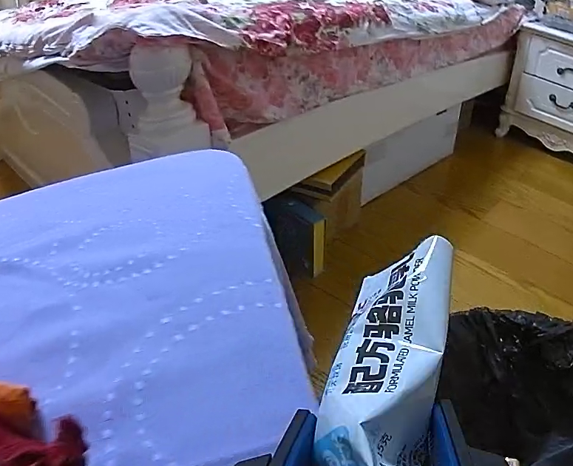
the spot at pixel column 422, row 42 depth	1.121 m
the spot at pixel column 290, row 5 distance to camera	0.804 m
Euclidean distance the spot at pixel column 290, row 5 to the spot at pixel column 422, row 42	0.482 m
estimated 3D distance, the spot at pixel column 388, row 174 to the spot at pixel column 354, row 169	0.258 m
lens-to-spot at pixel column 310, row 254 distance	1.084 m
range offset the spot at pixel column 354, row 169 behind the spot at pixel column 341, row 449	1.063 m
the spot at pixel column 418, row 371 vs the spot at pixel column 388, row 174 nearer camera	The spot at pixel column 418, row 371
